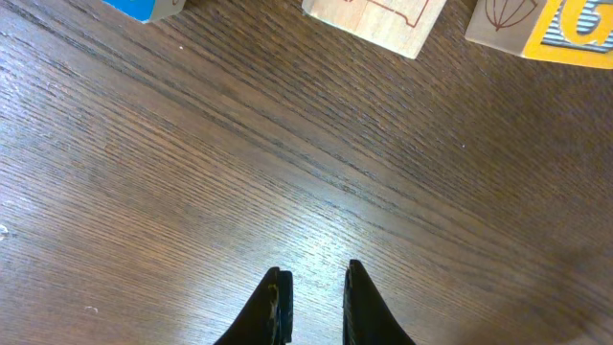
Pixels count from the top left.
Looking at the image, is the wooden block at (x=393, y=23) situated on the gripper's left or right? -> right
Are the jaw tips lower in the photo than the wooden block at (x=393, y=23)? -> yes
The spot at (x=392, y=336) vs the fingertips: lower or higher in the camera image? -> lower
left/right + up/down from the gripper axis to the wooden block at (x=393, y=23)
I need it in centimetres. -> right 2.2 cm and up 7.2 cm
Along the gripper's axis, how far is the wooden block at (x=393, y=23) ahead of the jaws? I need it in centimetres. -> 1.5 cm
